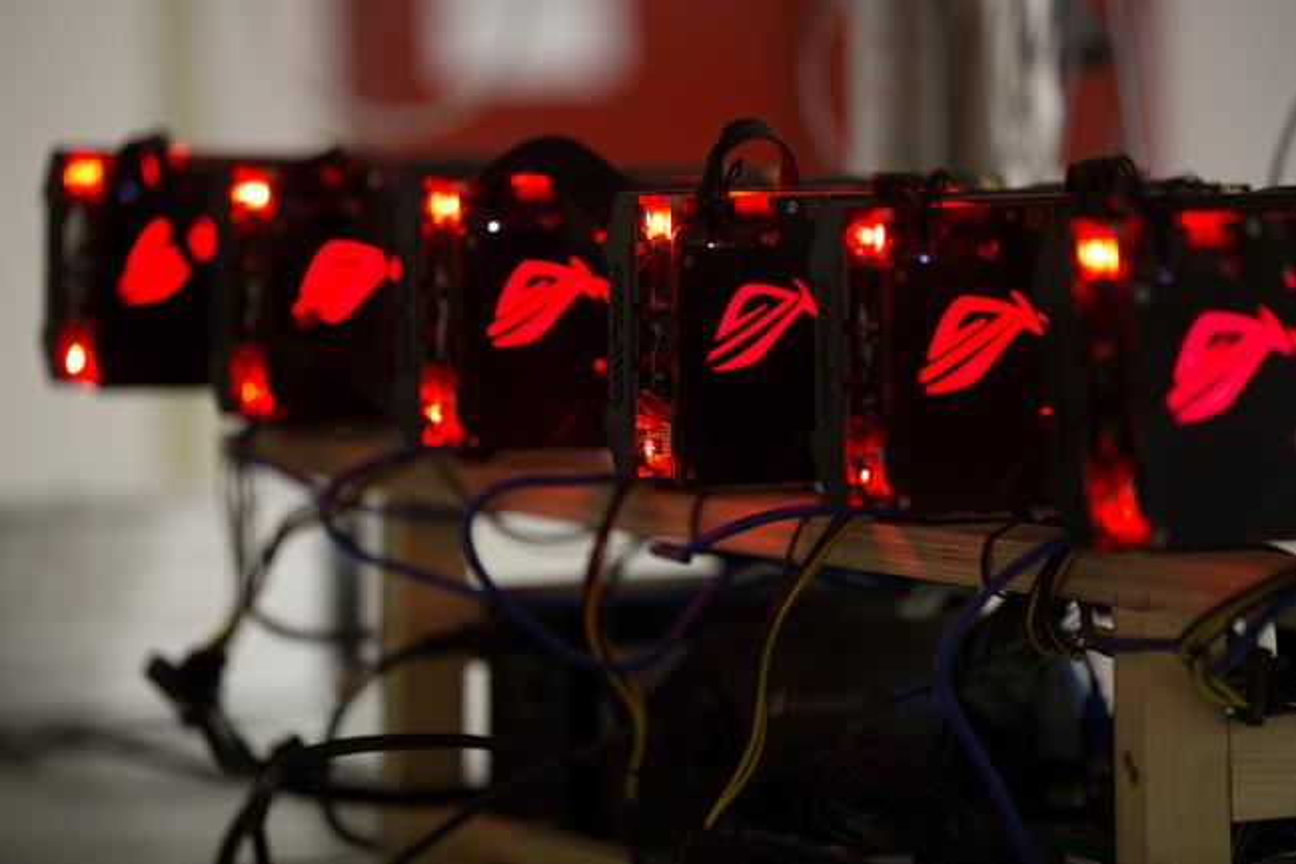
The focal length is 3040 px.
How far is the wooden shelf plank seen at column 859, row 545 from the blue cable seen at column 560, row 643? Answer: 23.5 centimetres
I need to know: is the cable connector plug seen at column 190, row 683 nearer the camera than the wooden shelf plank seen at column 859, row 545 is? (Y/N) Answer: N
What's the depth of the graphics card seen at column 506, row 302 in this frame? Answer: 143.8 centimetres
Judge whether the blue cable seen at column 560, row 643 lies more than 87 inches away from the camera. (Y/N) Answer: N
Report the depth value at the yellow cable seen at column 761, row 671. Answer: 126.8 centimetres
